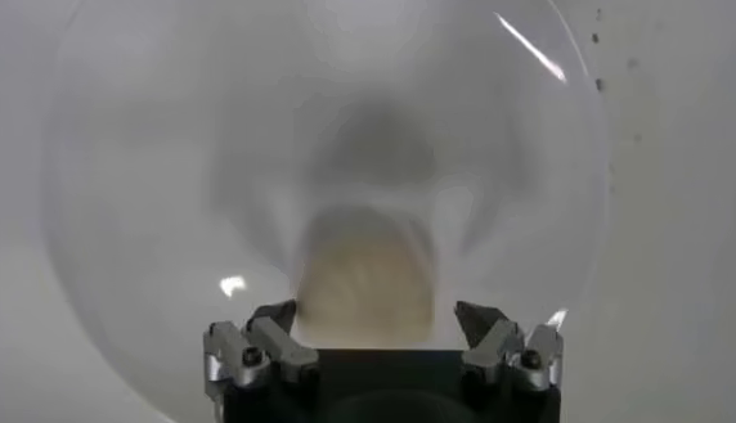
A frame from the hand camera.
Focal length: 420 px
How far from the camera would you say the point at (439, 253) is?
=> Approximately 25.8 centimeters.
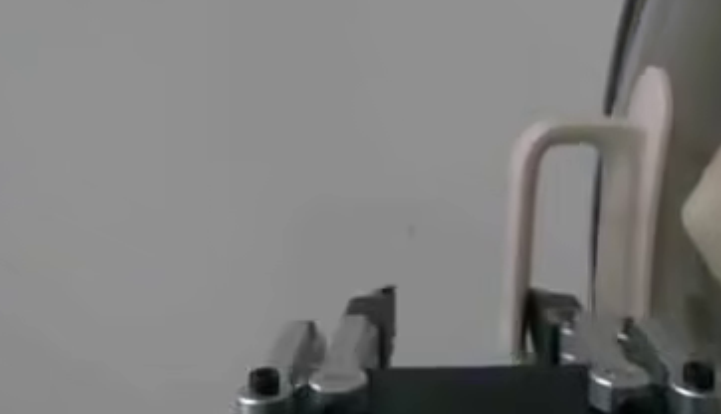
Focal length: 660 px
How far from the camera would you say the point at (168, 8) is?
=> Approximately 52.3 centimeters.
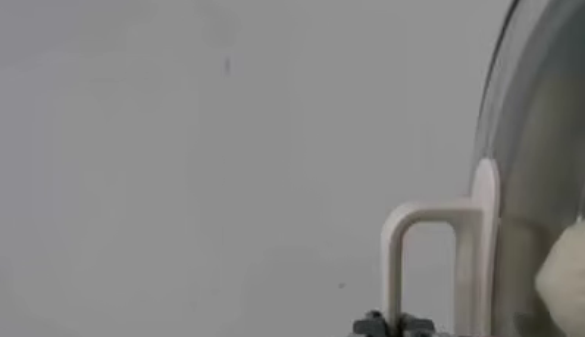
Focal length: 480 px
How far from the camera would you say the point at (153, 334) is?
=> Approximately 56.0 centimeters.
